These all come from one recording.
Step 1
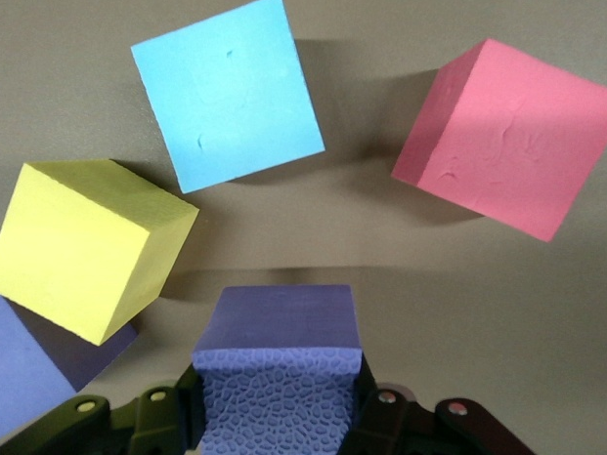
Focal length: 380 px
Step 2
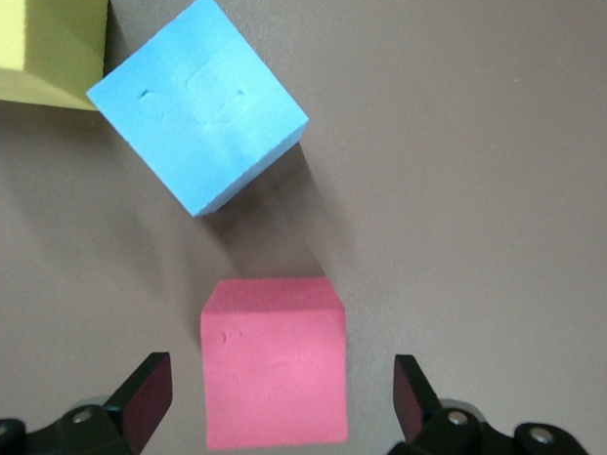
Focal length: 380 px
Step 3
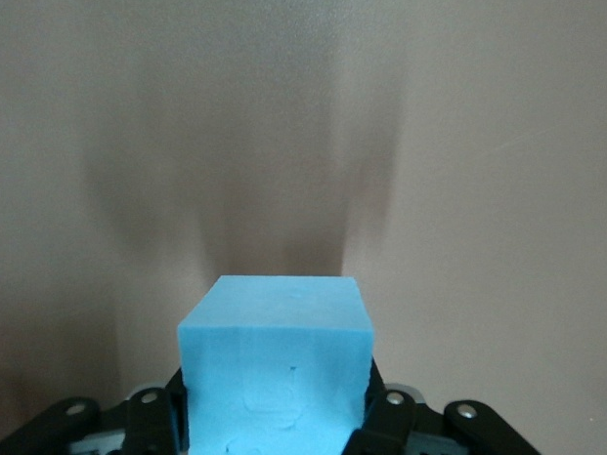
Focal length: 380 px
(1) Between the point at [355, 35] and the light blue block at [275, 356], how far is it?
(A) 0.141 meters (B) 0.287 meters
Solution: A
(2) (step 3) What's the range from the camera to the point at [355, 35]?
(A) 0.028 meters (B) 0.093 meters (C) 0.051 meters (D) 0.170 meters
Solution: D
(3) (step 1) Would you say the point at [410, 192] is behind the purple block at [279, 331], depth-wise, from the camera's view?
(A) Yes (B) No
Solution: A
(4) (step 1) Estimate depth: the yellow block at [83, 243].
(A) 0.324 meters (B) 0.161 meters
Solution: B
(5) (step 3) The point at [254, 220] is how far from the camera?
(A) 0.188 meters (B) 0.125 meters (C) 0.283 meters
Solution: A
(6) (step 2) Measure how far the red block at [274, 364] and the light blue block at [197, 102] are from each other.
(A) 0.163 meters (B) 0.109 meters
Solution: B
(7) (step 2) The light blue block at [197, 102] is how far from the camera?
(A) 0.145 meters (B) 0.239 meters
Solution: A
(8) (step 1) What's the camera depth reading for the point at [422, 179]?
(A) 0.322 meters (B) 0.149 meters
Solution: B
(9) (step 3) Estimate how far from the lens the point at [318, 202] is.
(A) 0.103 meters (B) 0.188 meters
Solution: B
